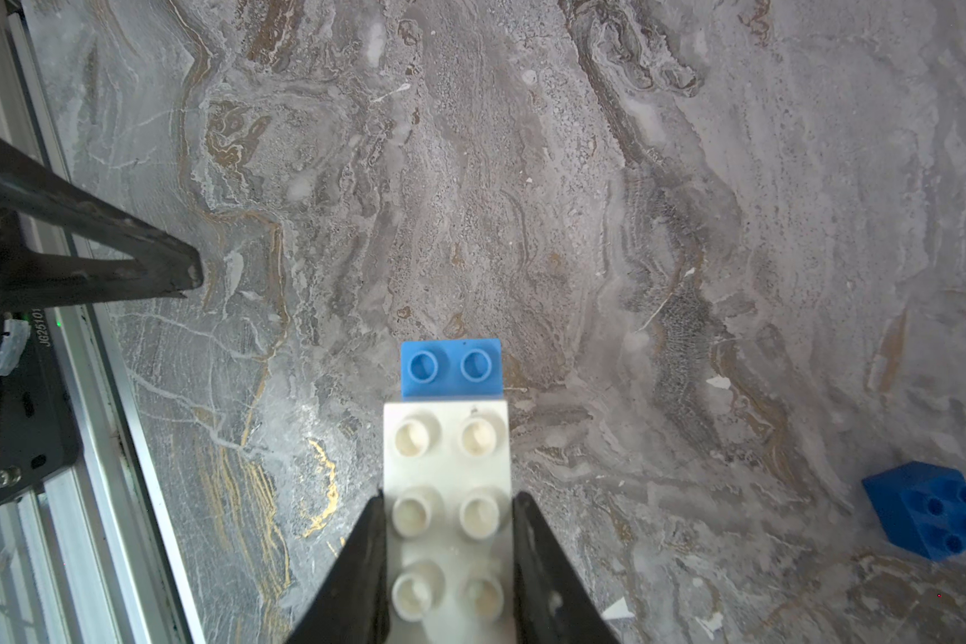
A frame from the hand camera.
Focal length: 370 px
Q: Do you know how far the fingertips are from the top blue brick at (449, 369) (cm)?
A: approximately 3.6 cm
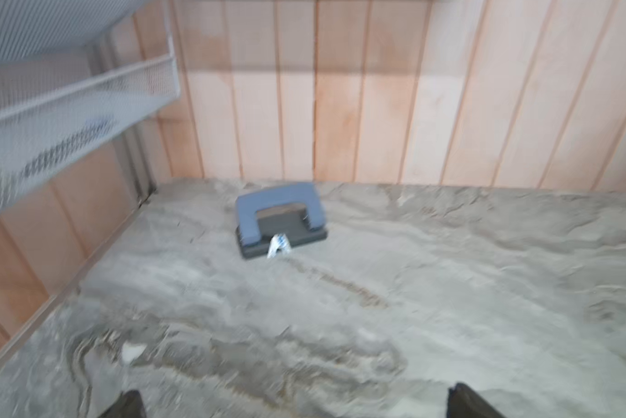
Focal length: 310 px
Q: Do you know how far the fingertips are from the marble (cm)?
A: approximately 15.9 cm
